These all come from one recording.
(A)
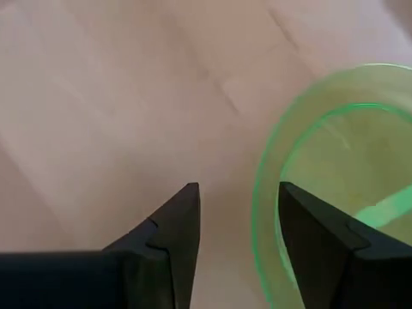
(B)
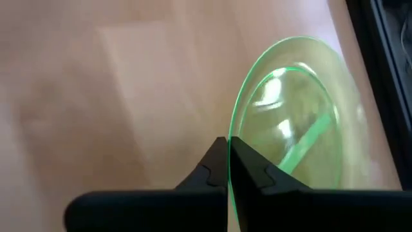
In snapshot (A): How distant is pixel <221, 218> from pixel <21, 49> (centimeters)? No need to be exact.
11
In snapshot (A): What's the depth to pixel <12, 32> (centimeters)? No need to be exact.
12
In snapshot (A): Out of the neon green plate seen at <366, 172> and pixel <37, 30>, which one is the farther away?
neon green plate seen at <366, 172>
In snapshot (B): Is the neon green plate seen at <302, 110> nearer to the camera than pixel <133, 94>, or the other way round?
pixel <133, 94>
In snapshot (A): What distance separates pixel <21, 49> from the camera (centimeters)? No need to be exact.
12
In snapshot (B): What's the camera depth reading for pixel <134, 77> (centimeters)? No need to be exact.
11
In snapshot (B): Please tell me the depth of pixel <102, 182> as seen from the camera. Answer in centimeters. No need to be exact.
10
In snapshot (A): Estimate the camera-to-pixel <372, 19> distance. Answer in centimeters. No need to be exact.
16
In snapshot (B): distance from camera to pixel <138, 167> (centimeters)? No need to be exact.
11
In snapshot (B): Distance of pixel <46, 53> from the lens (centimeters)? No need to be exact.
10
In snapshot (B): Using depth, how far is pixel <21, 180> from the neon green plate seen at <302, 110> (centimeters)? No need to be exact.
18
